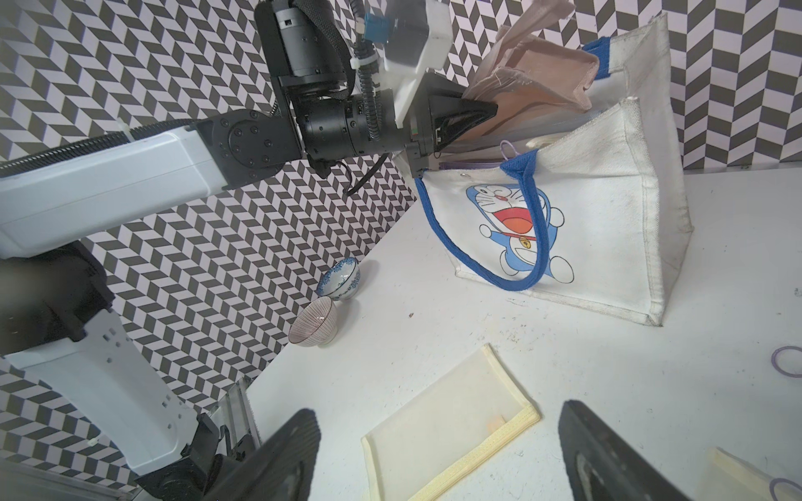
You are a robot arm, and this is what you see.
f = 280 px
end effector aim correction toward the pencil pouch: right by 0.097m, up by 0.111m
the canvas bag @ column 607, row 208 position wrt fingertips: right by 0.165m, up by 0.014m, forward by 0.191m
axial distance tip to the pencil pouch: 0.242m
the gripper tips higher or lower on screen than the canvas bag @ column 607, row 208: lower
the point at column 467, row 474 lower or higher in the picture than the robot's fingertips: lower
